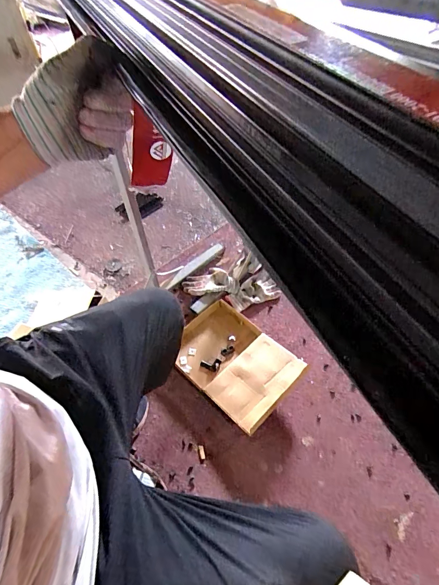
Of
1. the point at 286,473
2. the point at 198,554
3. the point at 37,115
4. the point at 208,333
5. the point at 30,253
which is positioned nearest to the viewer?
the point at 37,115

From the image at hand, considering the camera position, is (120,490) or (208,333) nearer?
(120,490)

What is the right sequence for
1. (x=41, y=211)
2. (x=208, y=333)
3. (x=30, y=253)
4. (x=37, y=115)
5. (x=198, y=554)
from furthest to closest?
(x=41, y=211)
(x=30, y=253)
(x=208, y=333)
(x=198, y=554)
(x=37, y=115)

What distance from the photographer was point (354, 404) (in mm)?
1003

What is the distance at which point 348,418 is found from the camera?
987 millimetres

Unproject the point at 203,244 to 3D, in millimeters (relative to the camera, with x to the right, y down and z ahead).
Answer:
(-66, -195, 1449)

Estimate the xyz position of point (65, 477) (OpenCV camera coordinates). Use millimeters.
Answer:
(-152, 182, 357)

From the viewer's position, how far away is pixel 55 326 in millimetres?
564

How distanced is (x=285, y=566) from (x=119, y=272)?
1098 millimetres

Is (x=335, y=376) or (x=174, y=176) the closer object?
(x=335, y=376)

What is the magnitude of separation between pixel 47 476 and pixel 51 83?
0.374 metres

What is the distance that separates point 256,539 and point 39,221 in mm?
1554

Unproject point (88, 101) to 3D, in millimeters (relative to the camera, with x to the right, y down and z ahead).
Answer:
(-130, -191, 352)

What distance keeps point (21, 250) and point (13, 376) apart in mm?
1197

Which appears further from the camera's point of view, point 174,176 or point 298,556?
point 174,176

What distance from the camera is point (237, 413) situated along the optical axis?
957 mm

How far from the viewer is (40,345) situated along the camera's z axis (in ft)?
1.722

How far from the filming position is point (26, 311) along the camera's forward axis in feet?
4.180

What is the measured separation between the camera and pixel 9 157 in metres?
0.370

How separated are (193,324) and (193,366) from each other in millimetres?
147

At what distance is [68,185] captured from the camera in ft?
5.716

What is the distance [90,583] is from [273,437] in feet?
2.225

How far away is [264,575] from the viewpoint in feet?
1.323
